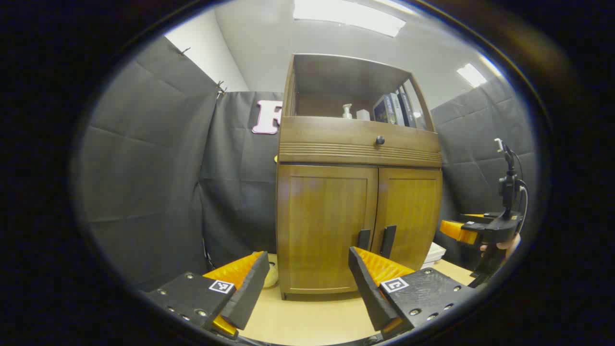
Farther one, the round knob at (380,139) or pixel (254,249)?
pixel (254,249)
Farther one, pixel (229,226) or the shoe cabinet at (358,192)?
pixel (229,226)
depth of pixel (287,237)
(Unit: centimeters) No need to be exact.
31 cm
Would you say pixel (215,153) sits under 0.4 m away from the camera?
no
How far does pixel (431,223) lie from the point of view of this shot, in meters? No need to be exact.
0.31 m
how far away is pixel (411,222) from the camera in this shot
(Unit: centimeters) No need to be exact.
31 cm
